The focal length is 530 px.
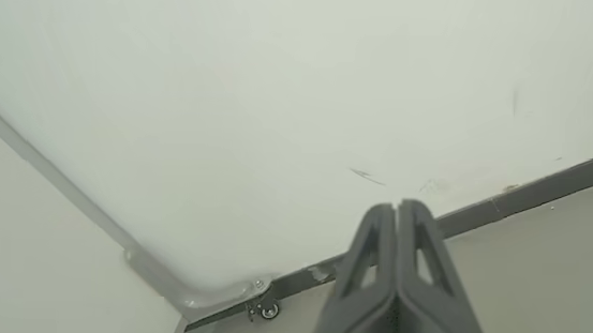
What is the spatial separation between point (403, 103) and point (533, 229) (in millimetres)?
296

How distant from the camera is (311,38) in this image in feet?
2.663

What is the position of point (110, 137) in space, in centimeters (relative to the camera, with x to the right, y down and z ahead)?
(-32.6, -4.7, 102.1)

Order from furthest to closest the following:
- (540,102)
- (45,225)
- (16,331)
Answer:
1. (45,225)
2. (16,331)
3. (540,102)

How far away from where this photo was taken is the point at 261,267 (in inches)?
44.09

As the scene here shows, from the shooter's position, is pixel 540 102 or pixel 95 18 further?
pixel 95 18

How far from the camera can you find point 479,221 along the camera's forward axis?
910 millimetres

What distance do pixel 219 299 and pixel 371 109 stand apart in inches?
21.50

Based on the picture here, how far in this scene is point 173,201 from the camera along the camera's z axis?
1.071 metres

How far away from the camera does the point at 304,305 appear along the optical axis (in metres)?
1.077

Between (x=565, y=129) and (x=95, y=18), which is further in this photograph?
(x=95, y=18)

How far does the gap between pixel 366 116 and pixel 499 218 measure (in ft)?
0.976

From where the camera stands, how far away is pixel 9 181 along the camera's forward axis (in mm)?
1013

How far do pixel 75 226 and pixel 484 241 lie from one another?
764mm

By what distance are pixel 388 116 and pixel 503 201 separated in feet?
0.822

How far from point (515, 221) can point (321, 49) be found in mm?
425

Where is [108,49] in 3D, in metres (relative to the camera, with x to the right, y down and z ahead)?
(-0.290, -0.179, 0.920)

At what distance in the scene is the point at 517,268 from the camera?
0.781 m

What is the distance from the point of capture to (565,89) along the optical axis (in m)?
0.750

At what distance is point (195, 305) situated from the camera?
1.147 m

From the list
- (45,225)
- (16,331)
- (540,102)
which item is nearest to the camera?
(540,102)

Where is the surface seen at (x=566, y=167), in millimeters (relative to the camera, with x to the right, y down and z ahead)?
(434, -2, 819)

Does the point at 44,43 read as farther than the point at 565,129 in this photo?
Yes
